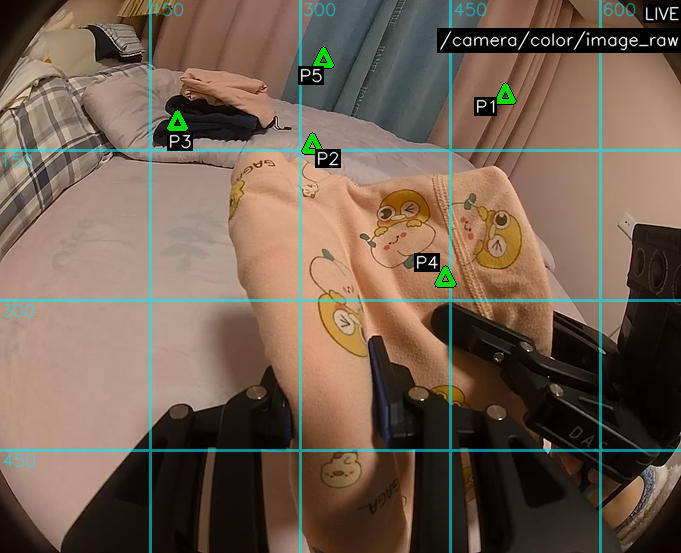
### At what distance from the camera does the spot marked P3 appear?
About 32.5 cm from the camera.

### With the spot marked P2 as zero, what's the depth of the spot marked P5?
Looks like 19.9 cm.

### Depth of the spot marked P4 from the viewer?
The depth is 10.1 cm.

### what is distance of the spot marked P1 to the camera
Approximately 71.5 cm.

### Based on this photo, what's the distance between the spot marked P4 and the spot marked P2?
approx 44.5 cm

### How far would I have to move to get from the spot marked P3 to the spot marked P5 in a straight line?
It comes to 62.0 cm.

